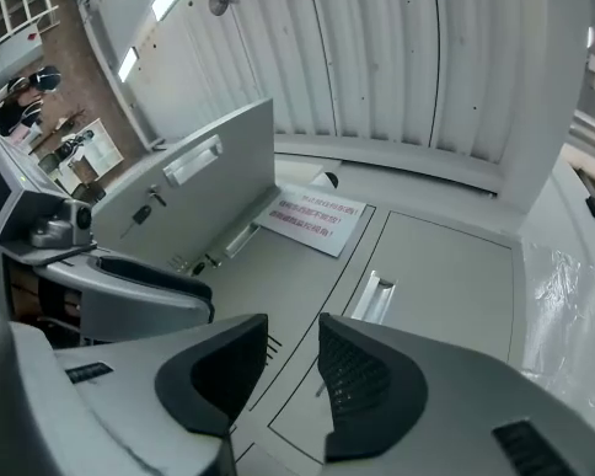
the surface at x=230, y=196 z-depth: 0.369 metres
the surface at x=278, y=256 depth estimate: 0.349 metres
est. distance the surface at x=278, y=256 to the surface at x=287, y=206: 0.137 metres
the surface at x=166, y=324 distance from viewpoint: 0.091 metres
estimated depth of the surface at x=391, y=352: 0.064 metres
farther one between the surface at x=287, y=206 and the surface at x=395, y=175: the surface at x=395, y=175
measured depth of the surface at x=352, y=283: 0.288 metres
